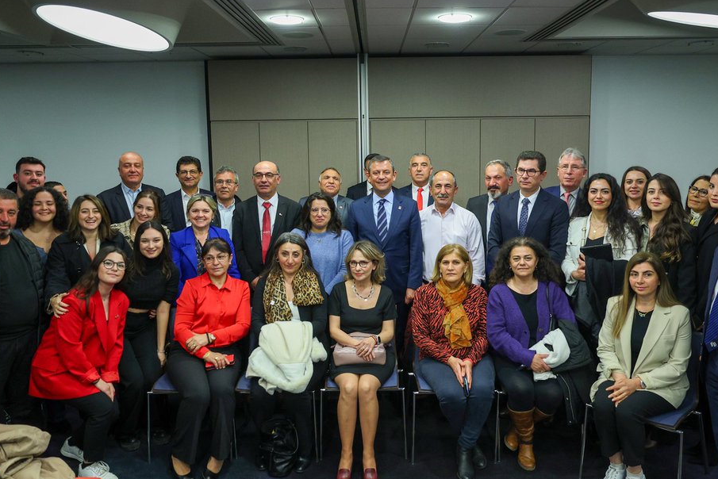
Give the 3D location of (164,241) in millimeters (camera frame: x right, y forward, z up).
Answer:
(-1251, 3902, -14)

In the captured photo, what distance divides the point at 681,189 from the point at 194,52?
615 cm

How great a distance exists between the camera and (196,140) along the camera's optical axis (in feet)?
24.7

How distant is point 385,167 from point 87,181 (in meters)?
4.59

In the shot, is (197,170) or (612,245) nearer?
(612,245)

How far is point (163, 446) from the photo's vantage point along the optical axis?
155 inches

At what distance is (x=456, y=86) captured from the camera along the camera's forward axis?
24.0ft

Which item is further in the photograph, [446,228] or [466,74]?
[466,74]

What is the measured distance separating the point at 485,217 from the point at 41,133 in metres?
5.65

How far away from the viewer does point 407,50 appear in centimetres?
700

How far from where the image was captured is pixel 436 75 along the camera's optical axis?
23.9 feet

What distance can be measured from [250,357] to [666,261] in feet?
8.42

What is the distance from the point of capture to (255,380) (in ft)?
12.0

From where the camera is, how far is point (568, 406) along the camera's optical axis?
138 inches

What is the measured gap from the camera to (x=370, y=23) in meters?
5.58

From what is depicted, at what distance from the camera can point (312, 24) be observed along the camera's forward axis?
220 inches

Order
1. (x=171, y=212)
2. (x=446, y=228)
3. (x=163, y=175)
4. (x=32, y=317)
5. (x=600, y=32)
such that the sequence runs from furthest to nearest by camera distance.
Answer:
1. (x=163, y=175)
2. (x=600, y=32)
3. (x=171, y=212)
4. (x=446, y=228)
5. (x=32, y=317)

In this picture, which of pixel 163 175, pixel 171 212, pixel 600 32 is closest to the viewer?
pixel 171 212

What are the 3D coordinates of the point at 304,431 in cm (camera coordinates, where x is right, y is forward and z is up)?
(-33, 365, -116)

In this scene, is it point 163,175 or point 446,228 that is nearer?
point 446,228

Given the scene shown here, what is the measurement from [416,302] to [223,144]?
4.26 metres

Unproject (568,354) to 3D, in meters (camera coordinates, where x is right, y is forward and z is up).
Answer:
(1.22, 3.55, -0.67)

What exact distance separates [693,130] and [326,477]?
255 inches
